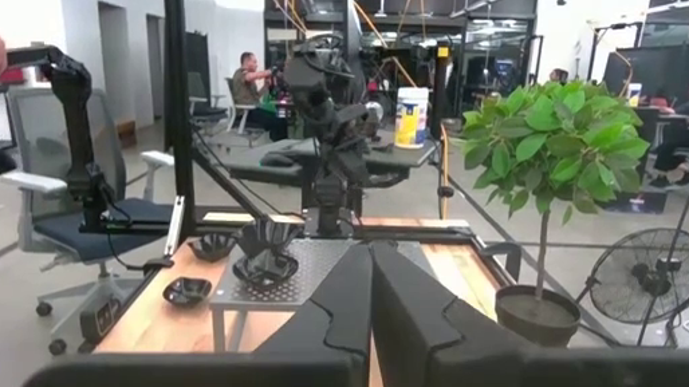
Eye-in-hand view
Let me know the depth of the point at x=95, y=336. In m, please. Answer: Roughly 0.66 meters.
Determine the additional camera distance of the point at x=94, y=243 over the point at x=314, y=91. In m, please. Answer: Roughly 0.96 meters.
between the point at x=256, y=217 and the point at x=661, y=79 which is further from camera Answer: The point at x=661, y=79.
